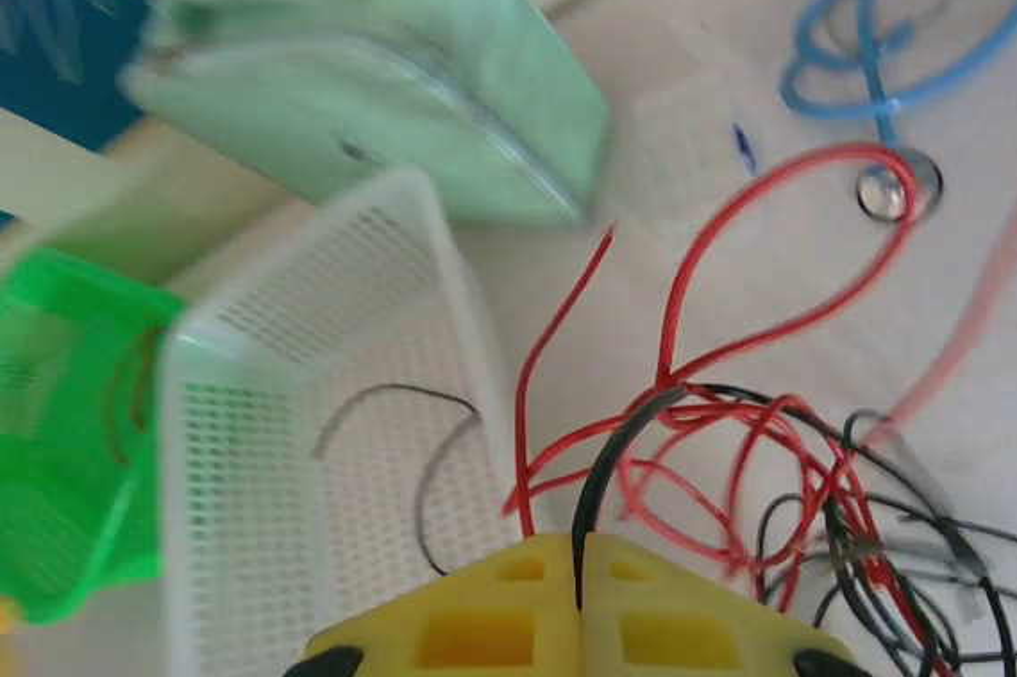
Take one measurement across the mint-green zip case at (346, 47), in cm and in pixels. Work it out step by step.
Actual span ≈ 27.5 cm
Edges: (146, 23), (590, 78)
Span in pixels = √((590 − 146)² + (78 − 23)²) = 447 px
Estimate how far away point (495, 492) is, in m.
0.463
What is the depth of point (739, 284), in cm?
43.6
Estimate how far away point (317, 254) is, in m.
0.505
